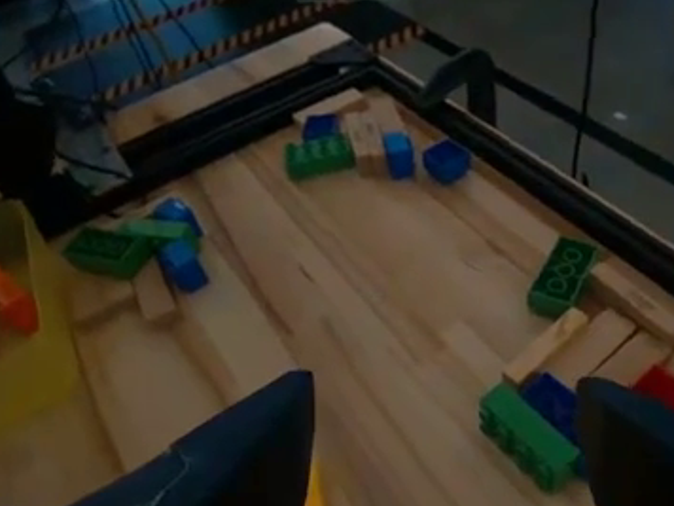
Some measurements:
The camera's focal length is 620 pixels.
distance from camera to the spot at pixel (387, 19) ... 106.7 in
sensor-to-spot at pixel (466, 374) distance ... 16.5 in
the spot at pixel (419, 127) depth estimate ... 24.9 in
depth reading for the spot at pixel (141, 72) ... 105.3 in
